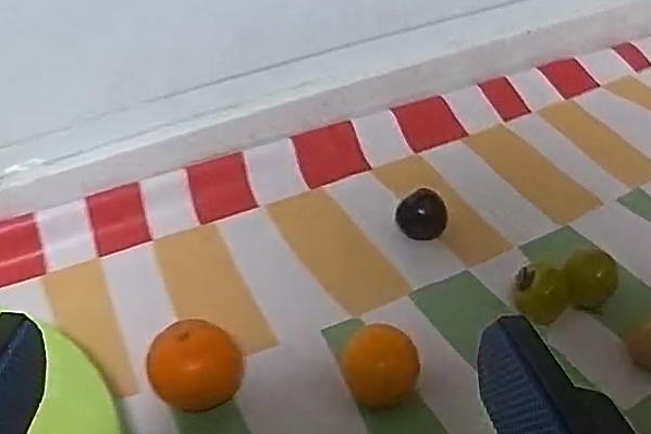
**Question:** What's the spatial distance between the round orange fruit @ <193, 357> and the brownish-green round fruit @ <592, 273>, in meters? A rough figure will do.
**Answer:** 0.19 meters

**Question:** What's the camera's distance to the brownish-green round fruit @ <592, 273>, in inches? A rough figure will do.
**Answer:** 11 inches

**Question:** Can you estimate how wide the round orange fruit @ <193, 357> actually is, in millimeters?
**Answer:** 40 millimeters

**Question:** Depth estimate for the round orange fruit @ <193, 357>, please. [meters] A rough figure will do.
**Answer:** 0.27 meters

